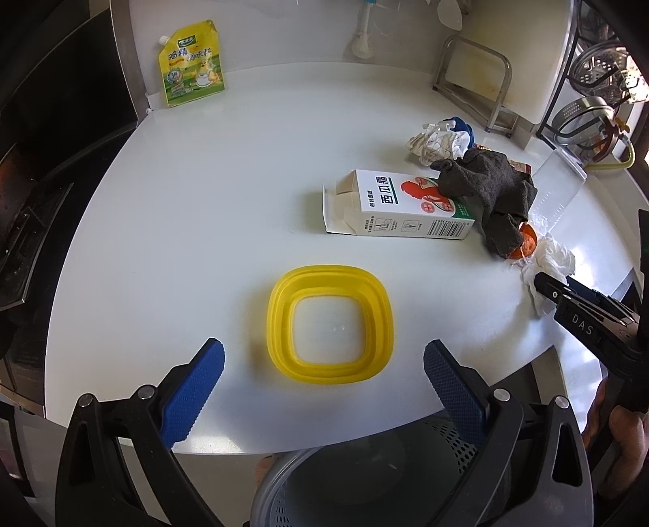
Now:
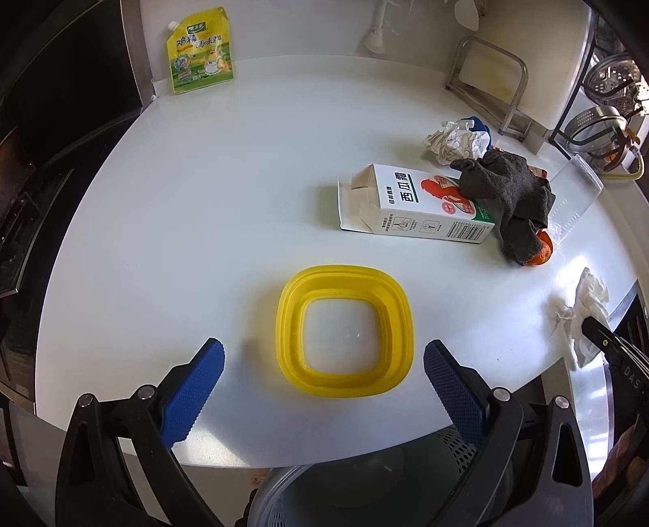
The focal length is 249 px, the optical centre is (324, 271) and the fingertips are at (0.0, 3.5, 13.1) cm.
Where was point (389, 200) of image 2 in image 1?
[369, 203]
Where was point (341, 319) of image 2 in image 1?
[328, 314]
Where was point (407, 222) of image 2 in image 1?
[388, 223]
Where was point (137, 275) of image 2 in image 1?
[140, 283]
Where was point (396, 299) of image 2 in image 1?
[378, 295]
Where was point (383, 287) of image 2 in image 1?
[365, 284]
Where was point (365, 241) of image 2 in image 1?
[349, 242]
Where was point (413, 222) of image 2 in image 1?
[394, 223]
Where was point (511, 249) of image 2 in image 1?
[493, 243]
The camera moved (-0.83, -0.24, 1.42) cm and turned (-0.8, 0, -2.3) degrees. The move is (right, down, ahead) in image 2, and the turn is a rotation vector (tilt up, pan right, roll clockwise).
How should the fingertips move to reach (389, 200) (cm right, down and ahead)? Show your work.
Match in image 1: (369, 203)
Lens distortion: too large to triangulate
Depth ~ 16.0 cm
Right of the camera ~ 4.4 cm
Down from the camera ~ -4.8 cm
From the fingertips = (right, down, depth) - fingertips = (4.4, -4.8, 16.0) - (0.0, 3.5, 13.1) = (4.4, -8.3, 2.9) cm
Would closing now pinch that exact spot? no
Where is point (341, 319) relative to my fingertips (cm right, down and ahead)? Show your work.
Match in image 1: (328, 314)
Lens distortion: small
Without the rotation = (328, 314) rotated by (0.8, 0, 2.3) degrees = (326, 311)
Shift in x = 326 - 341 = -15 px
Pixels from centre = 326 - 324 = 2 px
Depth = (focal length * move right - pixels from centre * move ahead) / shift = (249 * (-0.83) - 2 * 1.42) / (-15) = (-206.67 - 2.84) / (-15) = -209.51 / (-15) = 14.0 cm
Right of the camera = (x - centre x) * depth / focal length = (341 - 324) * 14.0 / 249 = 1.0 cm
Down from the camera = (y - centre y) * depth / focal length = (319 - 271) * 14.0 / 249 = 2.7 cm
From the fingertips = (right, down, depth) - fingertips = (1.0, 2.7, 14.0) - (0.0, 3.5, 13.1) = (1.0, -0.8, 0.9) cm
Would closing now pinch that exact spot? maybe
